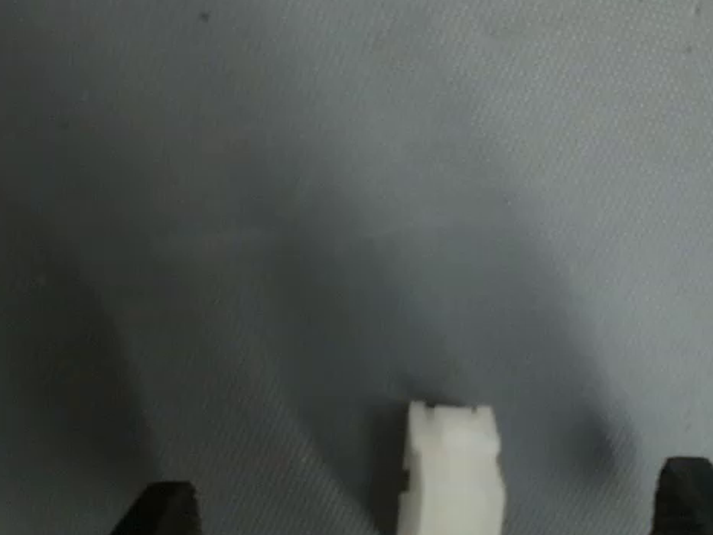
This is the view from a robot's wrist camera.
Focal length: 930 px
From the viewpoint of this photo, the white terminal located at column 447, row 523 is 109 mm away.
In camera coordinates, the spot at column 113, row 363 has a depth of 129 mm.
Going straight from the white terminal located at column 447, row 523 to the spot at column 349, row 525 covers 28 mm.
